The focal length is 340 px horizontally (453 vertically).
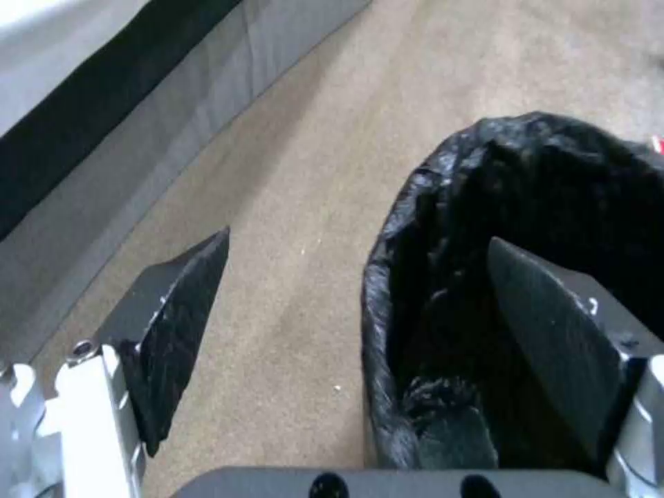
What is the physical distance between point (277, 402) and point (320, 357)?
69 millimetres

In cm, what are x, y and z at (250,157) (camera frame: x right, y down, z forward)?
(-15.1, -12.3, 61.2)

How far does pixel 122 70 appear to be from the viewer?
33.6 cm

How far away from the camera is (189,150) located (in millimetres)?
588

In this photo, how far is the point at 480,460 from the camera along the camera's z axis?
376mm

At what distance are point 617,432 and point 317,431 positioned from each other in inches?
14.68

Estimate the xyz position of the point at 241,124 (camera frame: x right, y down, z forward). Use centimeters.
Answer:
(-17.7, -18.0, 65.3)

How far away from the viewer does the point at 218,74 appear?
1.885 feet

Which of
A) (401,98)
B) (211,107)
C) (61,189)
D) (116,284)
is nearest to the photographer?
(61,189)

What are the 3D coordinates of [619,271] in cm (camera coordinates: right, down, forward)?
(19.9, 1.3, 23.3)

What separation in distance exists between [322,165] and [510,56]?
513 mm

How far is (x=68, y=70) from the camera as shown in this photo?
267 millimetres

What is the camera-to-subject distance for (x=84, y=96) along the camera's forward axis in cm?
30.5

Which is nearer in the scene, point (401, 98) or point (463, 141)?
point (463, 141)

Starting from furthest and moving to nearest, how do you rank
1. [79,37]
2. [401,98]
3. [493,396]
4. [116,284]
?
[401,98], [116,284], [493,396], [79,37]

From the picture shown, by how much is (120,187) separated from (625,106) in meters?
0.957

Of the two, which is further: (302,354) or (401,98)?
(401,98)

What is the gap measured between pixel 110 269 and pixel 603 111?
94.2 centimetres

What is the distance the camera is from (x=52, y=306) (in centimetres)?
45.6

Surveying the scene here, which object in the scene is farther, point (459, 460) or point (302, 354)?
point (302, 354)

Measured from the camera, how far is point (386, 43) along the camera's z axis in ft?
2.605

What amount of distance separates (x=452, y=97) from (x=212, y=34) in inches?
18.58

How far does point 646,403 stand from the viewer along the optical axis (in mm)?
62
